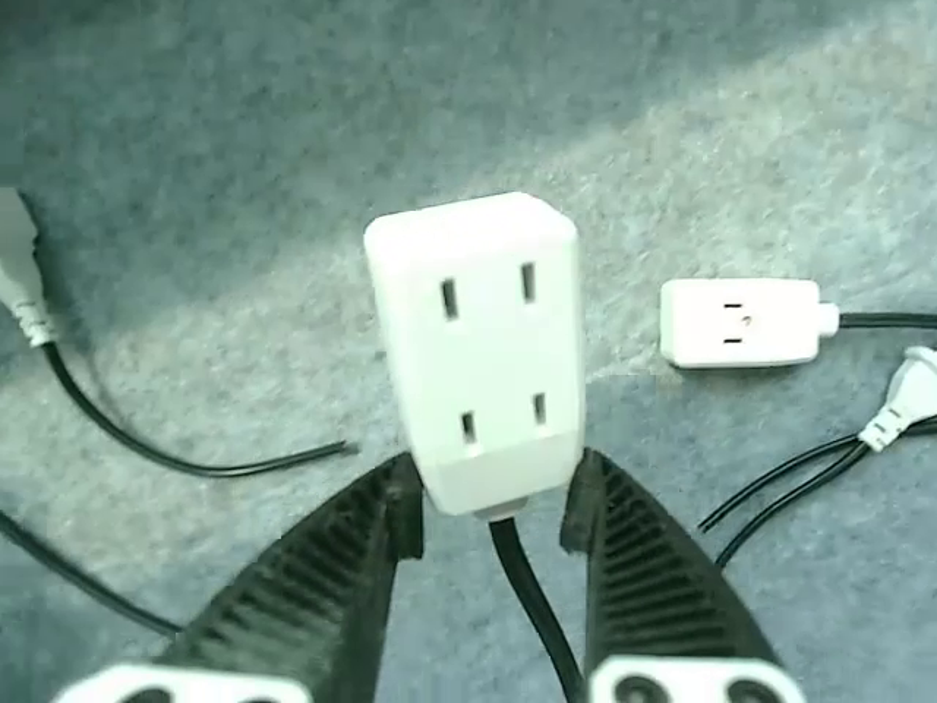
After turning the printed photo 360 degrees, which side of the single outlet is the edge plug at pixel x=12, y=264 on, left or right?
left
To push the loose plug at pixel x=896, y=400 closer to the single outlet, which way in the camera image should the gripper shove it, left or right?
left
Which half of the frame is the better place to drop a tool that must not touch the edge plug at pixel x=12, y=264, right or left?
right
